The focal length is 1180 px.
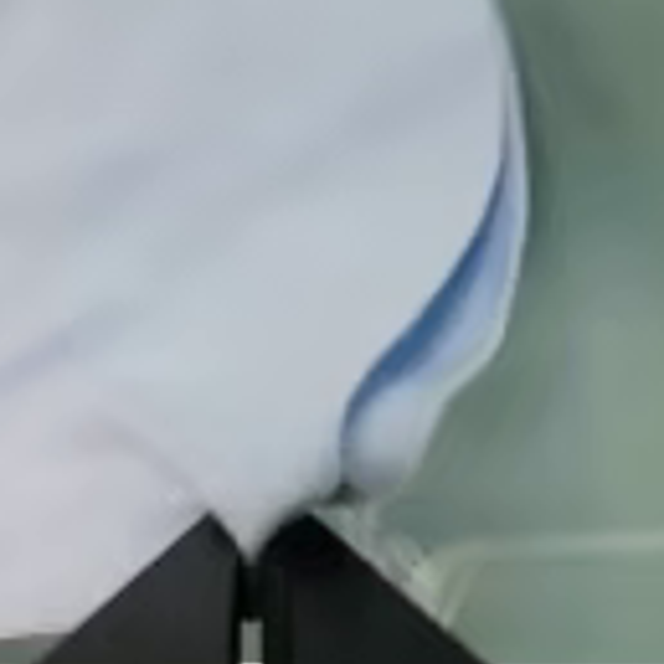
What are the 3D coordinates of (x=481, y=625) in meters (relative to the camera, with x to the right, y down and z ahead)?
(0.029, 0.057, 0.235)

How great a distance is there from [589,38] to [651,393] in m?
0.060

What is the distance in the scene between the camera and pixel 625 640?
22.1 centimetres

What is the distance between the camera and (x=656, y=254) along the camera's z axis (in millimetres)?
189

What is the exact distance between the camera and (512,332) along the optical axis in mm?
207

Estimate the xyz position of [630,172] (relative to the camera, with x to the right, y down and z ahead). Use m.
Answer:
(0.046, -0.025, 0.185)

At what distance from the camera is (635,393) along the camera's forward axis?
201mm

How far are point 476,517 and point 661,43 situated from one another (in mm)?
95

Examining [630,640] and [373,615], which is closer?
[373,615]

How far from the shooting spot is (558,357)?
0.205 metres

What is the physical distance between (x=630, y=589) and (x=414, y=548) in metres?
0.042

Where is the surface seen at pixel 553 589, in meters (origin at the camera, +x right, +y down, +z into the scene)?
(0.041, 0.048, 0.224)

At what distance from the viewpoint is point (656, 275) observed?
191mm

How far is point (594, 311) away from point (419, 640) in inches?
3.04

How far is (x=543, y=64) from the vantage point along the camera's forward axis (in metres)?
0.184

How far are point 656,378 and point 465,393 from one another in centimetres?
3.4

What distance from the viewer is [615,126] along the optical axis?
0.183 m

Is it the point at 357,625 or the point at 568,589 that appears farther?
the point at 568,589

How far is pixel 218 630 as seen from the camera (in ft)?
0.472

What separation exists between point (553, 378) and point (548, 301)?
0.014 meters

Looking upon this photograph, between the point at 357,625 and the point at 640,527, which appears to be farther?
the point at 640,527
